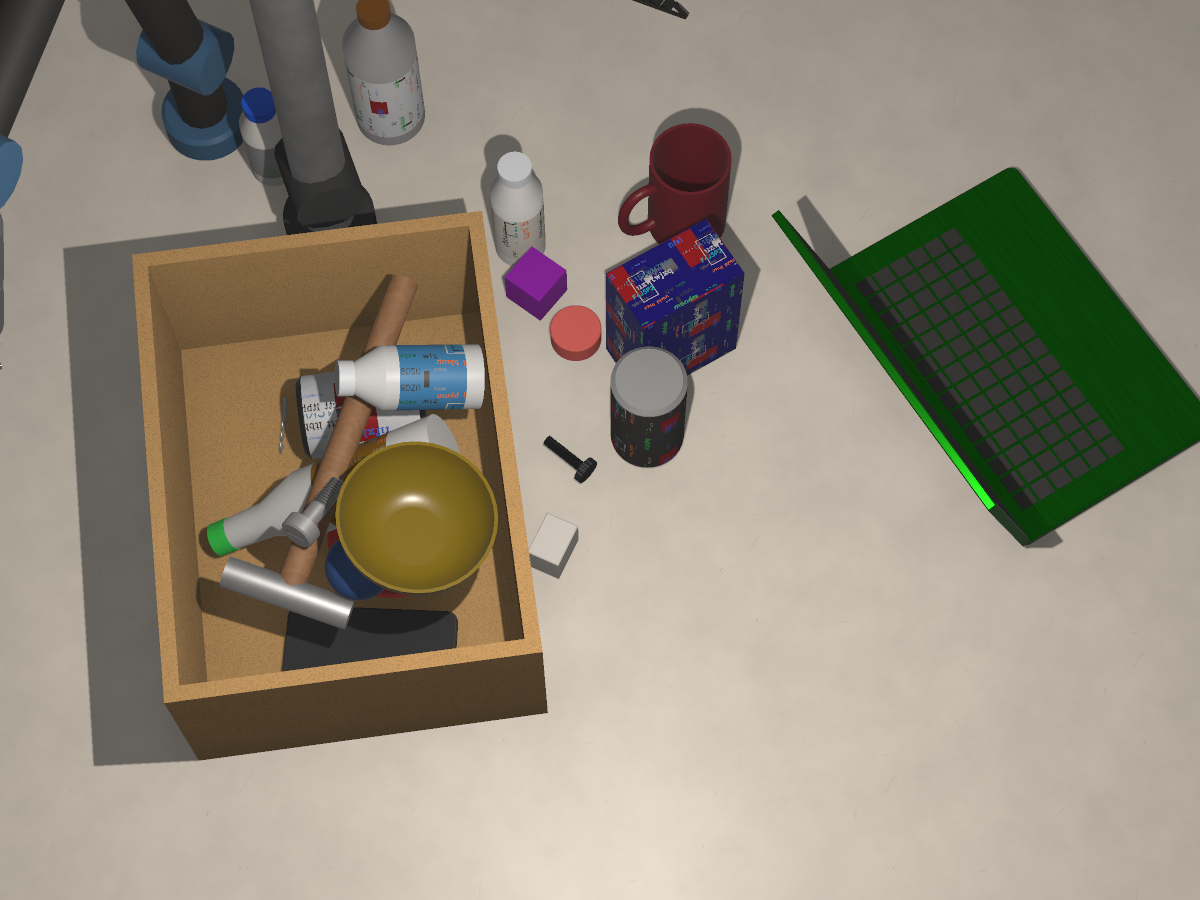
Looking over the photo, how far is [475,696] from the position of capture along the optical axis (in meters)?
1.95

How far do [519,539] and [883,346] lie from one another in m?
0.37

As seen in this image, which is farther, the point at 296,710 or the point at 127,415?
the point at 127,415

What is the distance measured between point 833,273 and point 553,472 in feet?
1.05

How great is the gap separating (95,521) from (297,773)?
0.30 metres

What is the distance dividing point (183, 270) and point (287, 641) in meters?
0.33

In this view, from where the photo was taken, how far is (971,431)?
2.11m

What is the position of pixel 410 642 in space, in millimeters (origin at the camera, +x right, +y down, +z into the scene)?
(-164, 166, 2040)

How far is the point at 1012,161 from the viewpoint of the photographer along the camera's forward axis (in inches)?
87.97

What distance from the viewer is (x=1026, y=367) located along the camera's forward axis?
2.14 meters

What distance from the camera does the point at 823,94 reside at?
7.426ft

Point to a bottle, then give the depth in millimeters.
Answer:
(415,377), 1968 millimeters

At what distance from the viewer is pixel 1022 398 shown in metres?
2.12

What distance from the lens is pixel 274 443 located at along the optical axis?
6.961 ft

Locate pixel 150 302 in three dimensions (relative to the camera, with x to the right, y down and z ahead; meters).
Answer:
(-0.379, -0.124, 1.991)

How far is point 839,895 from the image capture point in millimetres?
1965
